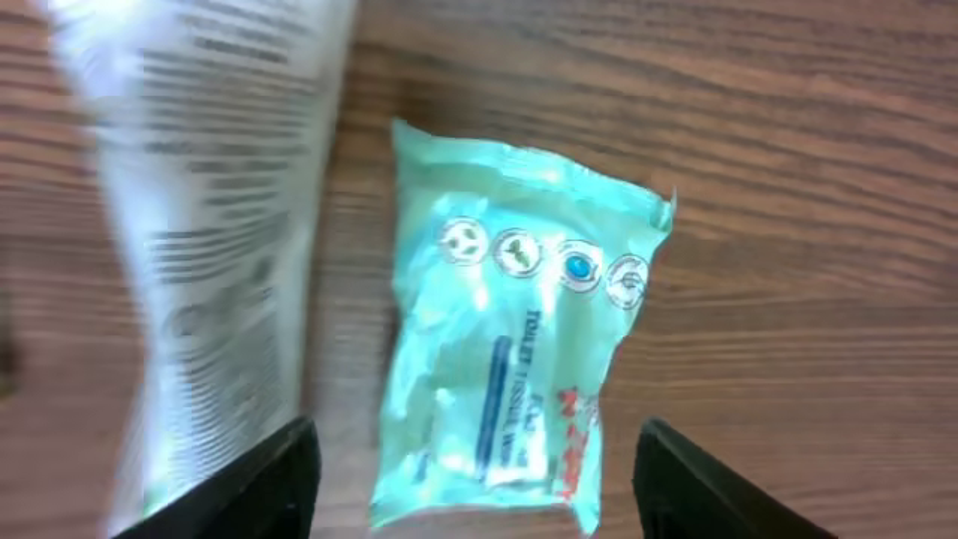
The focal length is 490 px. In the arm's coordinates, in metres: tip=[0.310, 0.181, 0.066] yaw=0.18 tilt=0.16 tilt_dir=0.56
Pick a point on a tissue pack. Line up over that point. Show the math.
Tissue pack: at (509, 360)
Spot straight below the gripper: (452, 344)
Gap right in the image ~ 0.015 m
Gap up in the image ~ -0.005 m
Image right, in the arm's axes = (cos(yaw), sin(yaw)) = (cos(0.18), sin(0.18)) = (0.984, 0.179)
Image up, in the arm's axes = (-sin(yaw), cos(yaw)) = (-0.179, 0.984)
Move = gap right * image right + gap up * image up = 0.015 * (0.984, 0.179) + (-0.005) * (-0.179, 0.984) = (0.016, -0.002) m
Goal = tip + move = (0.310, 0.181) + (0.016, -0.002) = (0.326, 0.179) m
Distance to move = sqrt(0.016**2 + (-0.002)**2) = 0.016 m
Lined up already (within 0.02 m)? 0.016 < 0.02, so yes
